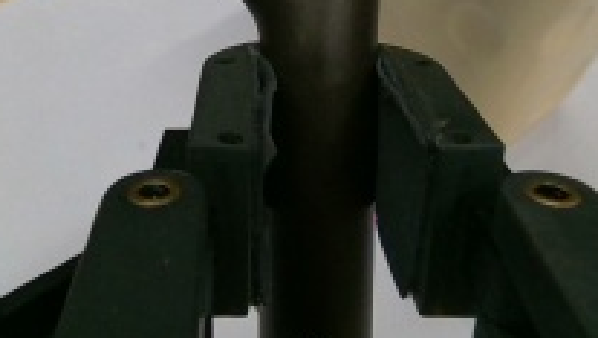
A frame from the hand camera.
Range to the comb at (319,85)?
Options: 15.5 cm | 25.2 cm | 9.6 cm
9.6 cm
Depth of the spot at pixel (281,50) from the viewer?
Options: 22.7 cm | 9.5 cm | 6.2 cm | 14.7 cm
9.5 cm
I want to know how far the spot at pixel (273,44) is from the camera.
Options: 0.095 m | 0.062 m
0.095 m
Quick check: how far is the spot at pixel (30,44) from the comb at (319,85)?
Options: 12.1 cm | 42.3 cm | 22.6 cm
22.6 cm
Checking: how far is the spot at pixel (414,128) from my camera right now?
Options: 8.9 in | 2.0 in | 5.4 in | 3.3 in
3.3 in
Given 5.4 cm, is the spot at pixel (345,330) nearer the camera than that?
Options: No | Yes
No
